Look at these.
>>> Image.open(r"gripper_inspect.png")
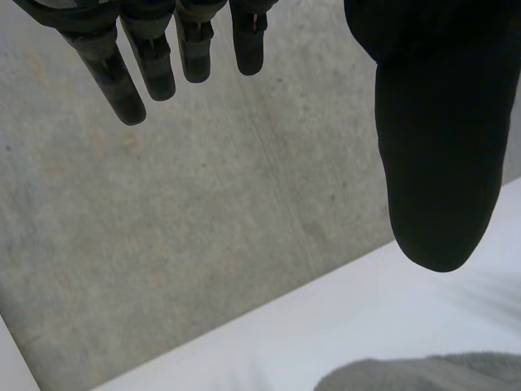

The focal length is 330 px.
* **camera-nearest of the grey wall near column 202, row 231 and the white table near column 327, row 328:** The white table.
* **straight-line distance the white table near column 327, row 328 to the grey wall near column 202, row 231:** 0.297 m.
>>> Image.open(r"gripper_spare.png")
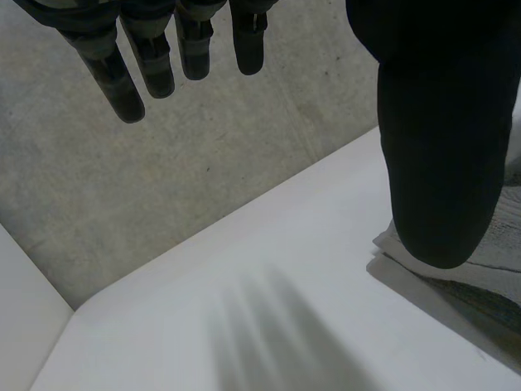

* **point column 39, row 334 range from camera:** 0.487 m.
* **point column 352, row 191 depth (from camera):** 0.484 m.
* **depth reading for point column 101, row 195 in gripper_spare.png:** 0.599 m.
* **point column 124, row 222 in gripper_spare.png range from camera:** 0.618 m.
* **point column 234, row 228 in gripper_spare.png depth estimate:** 0.588 m.
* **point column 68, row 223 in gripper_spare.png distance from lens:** 0.594 m.
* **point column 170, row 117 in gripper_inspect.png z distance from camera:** 0.631 m.
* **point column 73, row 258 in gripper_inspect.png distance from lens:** 0.598 m.
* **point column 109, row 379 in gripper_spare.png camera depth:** 0.360 m.
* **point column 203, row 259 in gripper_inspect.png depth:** 0.654 m.
